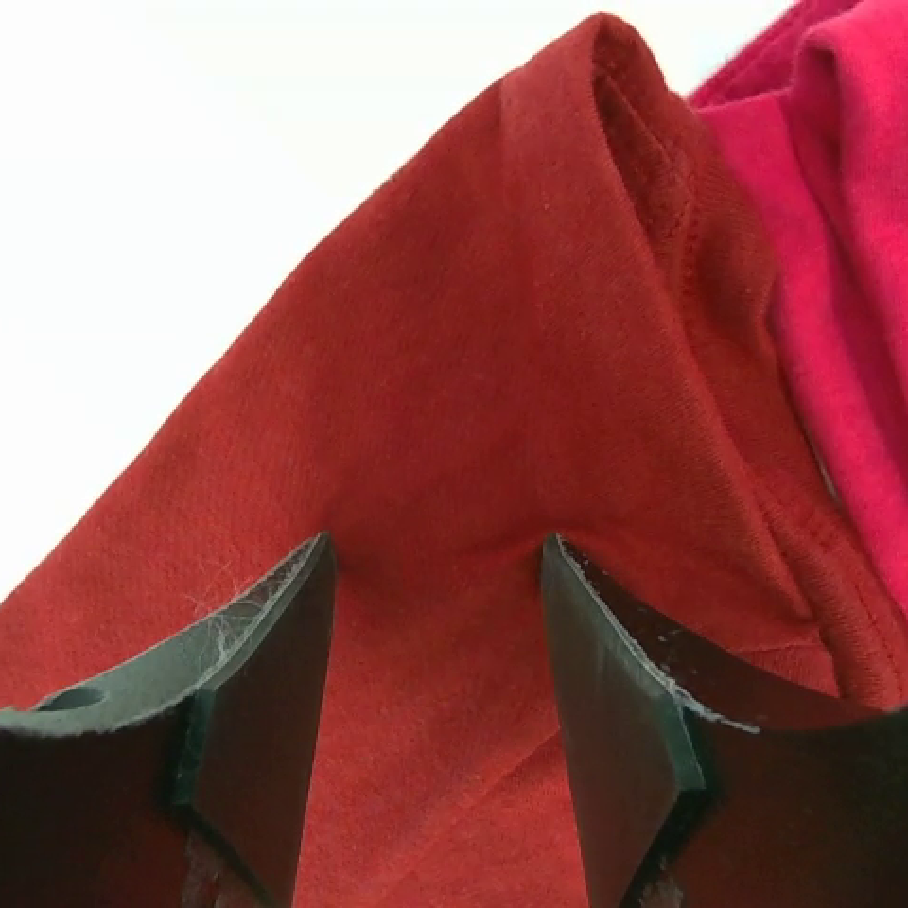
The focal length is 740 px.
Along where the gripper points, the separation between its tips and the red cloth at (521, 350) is 3cm.
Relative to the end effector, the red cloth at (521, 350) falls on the right.
